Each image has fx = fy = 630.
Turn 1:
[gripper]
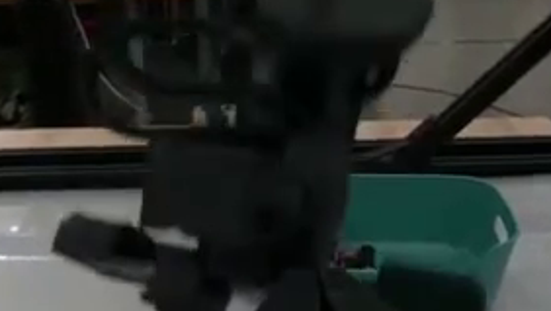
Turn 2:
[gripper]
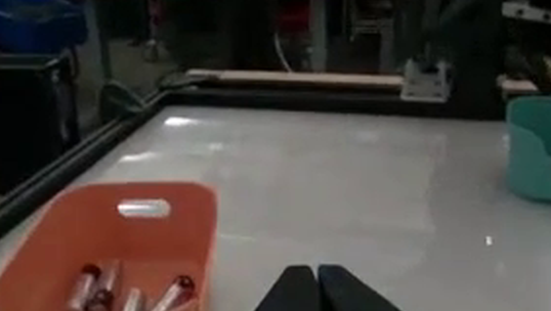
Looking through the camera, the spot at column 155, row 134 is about 27.2 inches away.
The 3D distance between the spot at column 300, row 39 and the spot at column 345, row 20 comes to 10.9 inches.
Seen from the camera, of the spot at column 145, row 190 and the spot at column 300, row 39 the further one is the spot at column 300, row 39.
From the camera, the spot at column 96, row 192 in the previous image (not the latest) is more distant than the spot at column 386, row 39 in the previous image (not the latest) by 15.4 inches.
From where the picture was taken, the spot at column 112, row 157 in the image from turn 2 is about 24.9 inches away.
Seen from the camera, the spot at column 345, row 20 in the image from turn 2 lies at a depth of 142.4 inches.
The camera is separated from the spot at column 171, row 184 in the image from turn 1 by 8.8 inches.
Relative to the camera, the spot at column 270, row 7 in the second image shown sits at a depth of 71.8 inches.
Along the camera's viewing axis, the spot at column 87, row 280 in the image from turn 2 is 15.7 inches out.
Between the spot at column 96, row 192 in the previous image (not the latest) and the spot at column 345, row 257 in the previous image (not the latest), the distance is 10.6 inches.
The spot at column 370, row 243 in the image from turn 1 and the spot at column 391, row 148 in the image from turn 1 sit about 5.9 inches from each other.
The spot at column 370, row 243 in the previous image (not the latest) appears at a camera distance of 19.9 inches.
